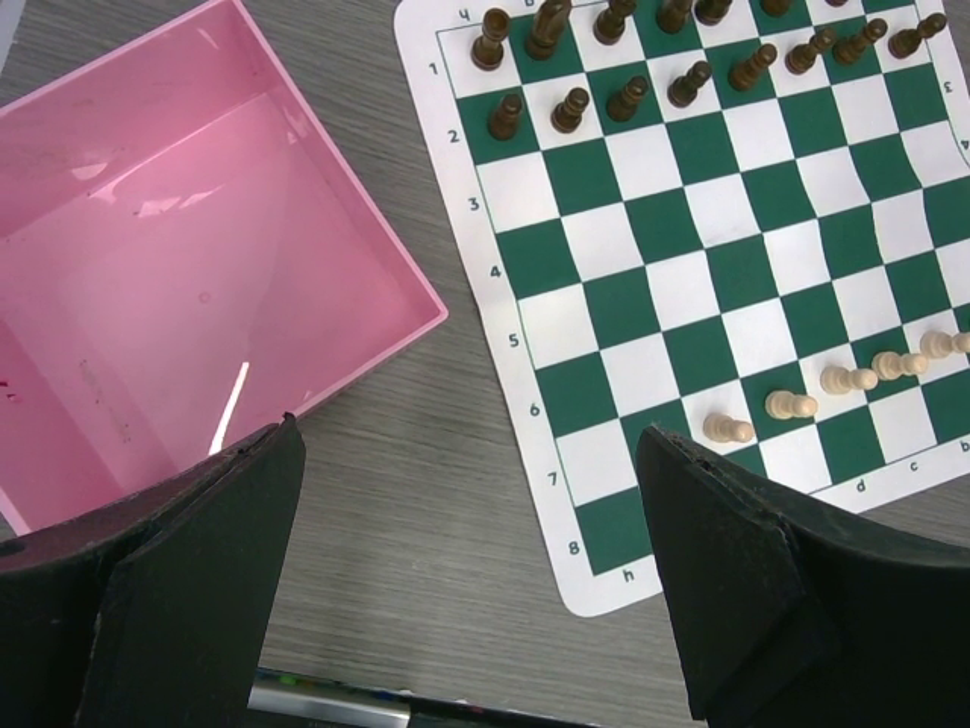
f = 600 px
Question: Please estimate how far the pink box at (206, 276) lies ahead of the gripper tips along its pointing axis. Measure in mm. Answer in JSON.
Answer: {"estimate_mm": 134}

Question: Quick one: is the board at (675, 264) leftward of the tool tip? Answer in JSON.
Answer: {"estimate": false}

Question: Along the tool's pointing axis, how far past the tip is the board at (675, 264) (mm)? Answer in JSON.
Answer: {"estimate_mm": 167}

